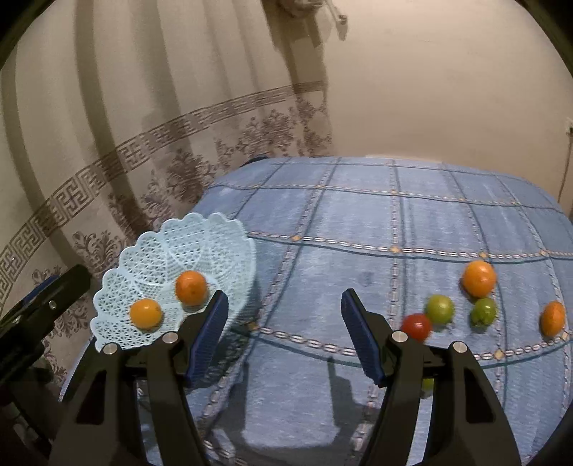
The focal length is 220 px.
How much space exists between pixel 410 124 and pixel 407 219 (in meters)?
0.857

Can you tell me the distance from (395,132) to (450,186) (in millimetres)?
740

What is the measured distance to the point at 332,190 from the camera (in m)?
0.359

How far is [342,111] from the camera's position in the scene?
0.934 meters

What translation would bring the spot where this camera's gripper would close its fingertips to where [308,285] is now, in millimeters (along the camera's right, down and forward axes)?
(24, 16, 102)

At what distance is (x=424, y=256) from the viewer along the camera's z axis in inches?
8.66

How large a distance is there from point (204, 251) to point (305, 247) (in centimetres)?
13.4

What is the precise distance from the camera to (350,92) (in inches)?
33.66

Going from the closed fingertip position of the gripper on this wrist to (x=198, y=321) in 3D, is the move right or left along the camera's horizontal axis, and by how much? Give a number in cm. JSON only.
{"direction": "left", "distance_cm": 3.8}

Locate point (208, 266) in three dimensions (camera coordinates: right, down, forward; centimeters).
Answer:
(-9.9, 3.9, 27.3)

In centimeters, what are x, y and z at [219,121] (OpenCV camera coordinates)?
(-17.6, -31.0, 51.9)

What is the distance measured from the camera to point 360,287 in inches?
8.52

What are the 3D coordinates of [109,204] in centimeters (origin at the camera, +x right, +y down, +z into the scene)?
(-32.6, -6.0, 31.0)

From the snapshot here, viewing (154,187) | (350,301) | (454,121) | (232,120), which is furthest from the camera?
(454,121)

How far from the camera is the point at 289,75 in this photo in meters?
0.795

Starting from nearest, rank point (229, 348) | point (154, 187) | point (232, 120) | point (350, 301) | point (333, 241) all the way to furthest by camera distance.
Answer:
point (350, 301)
point (229, 348)
point (333, 241)
point (154, 187)
point (232, 120)

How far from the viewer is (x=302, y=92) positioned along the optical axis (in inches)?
34.73

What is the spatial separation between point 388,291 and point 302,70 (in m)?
1.033

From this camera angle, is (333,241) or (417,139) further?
(417,139)

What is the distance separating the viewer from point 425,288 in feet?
0.635

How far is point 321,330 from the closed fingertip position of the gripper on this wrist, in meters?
0.085

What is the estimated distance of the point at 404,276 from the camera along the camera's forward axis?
212 millimetres

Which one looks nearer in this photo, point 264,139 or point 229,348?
point 229,348

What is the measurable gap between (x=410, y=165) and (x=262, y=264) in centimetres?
37.3

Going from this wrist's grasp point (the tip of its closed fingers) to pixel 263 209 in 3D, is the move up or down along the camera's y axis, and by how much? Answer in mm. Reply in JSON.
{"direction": "up", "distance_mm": 80}

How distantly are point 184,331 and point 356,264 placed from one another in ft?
0.664

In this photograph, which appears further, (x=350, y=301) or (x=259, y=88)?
(x=259, y=88)
